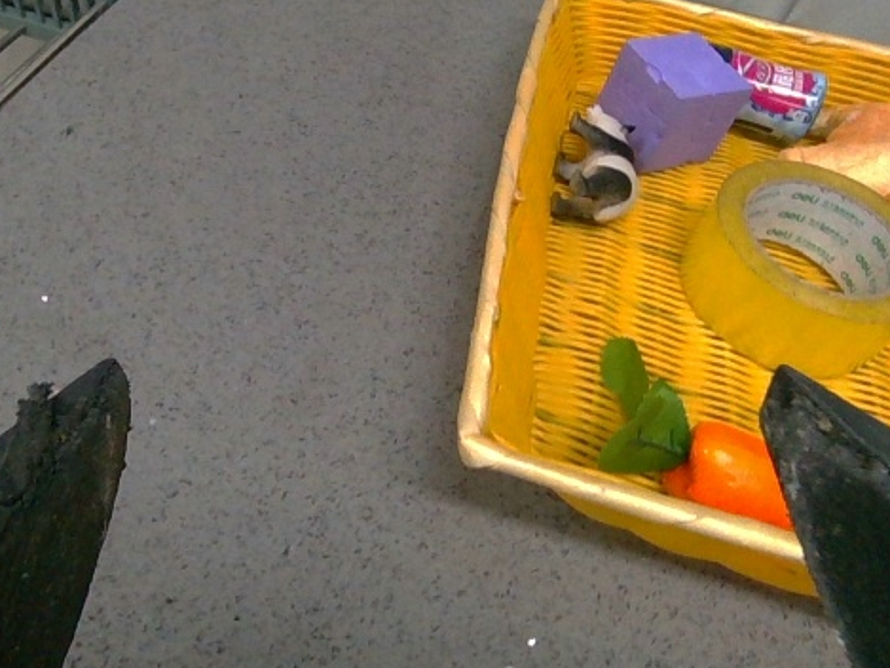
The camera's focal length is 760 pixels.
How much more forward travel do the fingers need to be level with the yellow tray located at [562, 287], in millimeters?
262 mm

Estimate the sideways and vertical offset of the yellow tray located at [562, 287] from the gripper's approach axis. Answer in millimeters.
right: 93 mm and down: 152 mm

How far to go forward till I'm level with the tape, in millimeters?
222 mm

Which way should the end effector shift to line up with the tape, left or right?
right

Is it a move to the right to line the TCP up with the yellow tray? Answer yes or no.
yes

